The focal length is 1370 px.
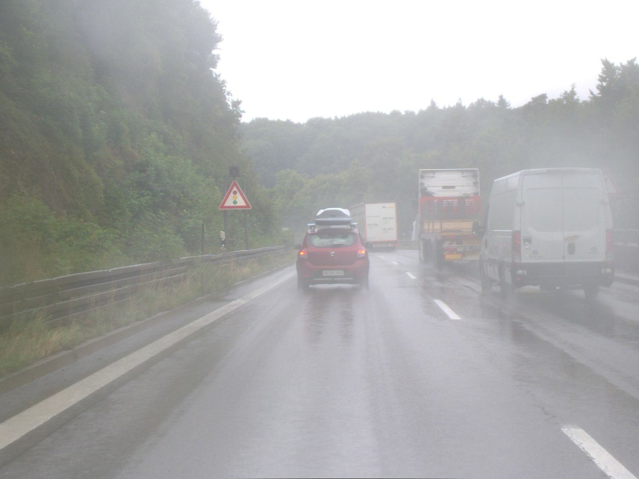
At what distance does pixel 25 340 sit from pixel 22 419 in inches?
171

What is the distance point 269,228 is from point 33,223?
61.3ft

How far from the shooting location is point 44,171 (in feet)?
139

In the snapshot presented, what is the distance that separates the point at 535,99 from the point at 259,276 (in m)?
12.1

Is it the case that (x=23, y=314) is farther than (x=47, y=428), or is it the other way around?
(x=23, y=314)

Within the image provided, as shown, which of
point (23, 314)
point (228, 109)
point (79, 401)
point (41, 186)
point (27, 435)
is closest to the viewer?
point (27, 435)

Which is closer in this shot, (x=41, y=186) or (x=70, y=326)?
(x=70, y=326)

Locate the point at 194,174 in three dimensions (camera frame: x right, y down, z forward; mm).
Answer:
(-4470, -2323, 49047)

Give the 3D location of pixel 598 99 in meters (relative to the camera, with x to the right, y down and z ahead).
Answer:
(10.22, -5.11, 50.02)

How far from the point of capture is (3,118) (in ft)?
137

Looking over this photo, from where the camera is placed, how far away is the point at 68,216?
123 ft

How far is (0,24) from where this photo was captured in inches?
1792

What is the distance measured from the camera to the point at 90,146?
45.6m

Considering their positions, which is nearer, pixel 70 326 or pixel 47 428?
pixel 47 428

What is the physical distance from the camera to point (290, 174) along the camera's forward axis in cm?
4934

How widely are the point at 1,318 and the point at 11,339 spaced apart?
0.93 feet

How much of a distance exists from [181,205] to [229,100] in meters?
4.14

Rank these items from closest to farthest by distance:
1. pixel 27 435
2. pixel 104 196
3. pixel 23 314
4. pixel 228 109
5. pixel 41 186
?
1. pixel 27 435
2. pixel 23 314
3. pixel 41 186
4. pixel 104 196
5. pixel 228 109

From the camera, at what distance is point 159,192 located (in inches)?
2068

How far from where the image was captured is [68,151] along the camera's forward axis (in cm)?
4448

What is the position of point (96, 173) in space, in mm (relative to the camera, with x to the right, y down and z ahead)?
(-7357, -2168, 45253)

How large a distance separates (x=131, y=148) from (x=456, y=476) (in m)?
47.4

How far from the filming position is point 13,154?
136 feet
